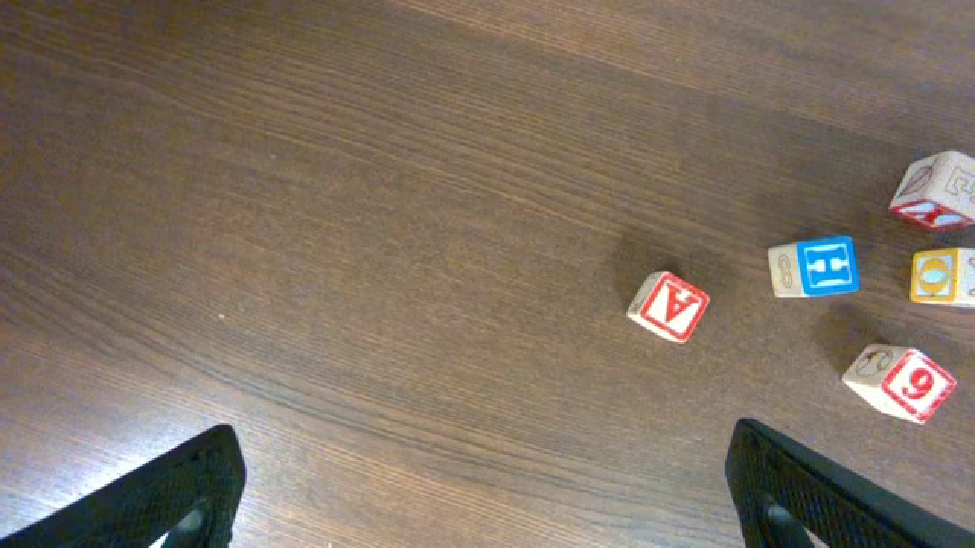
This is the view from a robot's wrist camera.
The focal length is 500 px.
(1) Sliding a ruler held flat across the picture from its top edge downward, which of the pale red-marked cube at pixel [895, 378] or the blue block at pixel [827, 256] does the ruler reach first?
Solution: The blue block.
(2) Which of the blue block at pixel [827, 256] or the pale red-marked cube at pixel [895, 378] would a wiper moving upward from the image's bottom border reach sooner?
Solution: The pale red-marked cube.
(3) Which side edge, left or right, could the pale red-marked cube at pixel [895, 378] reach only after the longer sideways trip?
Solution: Left.
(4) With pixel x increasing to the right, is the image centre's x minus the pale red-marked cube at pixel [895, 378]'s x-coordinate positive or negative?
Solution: Negative.
